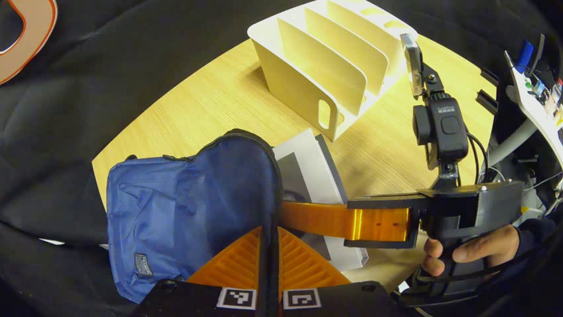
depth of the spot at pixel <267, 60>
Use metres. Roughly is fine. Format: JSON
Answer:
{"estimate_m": 0.34}
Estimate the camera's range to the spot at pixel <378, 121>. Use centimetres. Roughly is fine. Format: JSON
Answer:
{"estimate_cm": 42}
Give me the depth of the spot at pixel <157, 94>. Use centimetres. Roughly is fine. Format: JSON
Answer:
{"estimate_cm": 51}
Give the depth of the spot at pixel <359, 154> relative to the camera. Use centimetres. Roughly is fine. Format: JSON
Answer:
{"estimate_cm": 40}
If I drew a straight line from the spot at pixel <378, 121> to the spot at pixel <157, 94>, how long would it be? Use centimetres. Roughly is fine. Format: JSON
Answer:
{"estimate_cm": 59}
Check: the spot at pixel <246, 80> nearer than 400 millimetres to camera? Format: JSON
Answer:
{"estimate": false}
